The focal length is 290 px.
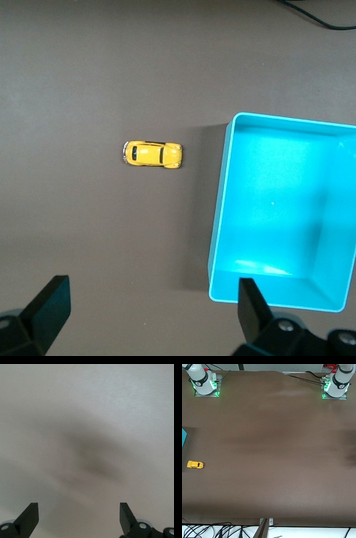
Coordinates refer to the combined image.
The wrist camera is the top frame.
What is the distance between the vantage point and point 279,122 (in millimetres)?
485

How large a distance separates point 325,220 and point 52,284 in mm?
565

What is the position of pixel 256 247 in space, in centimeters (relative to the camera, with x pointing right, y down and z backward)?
(16.0, 14.3, -58.7)

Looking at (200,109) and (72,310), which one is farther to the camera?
(72,310)

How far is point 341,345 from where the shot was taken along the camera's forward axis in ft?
0.306

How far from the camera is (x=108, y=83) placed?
540 millimetres

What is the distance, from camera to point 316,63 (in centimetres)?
54.3

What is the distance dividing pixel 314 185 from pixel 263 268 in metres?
0.198

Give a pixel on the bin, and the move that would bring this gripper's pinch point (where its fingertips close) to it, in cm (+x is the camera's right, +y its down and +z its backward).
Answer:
(222,200), offset (8.5, -2.4, -30.6)

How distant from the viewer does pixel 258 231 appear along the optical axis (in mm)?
582

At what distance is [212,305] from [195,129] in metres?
0.367

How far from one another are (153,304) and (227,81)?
1.556 ft

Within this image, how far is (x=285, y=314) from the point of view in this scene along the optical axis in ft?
1.988

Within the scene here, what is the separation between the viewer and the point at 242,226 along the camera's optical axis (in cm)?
58.0

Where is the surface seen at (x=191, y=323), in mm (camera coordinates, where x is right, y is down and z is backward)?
(28, 310, -606)

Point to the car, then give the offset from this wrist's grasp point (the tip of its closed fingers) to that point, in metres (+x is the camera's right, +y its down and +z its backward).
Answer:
(153, 153), offset (-0.034, -0.105, -0.364)

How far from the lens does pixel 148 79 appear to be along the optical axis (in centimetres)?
54.1
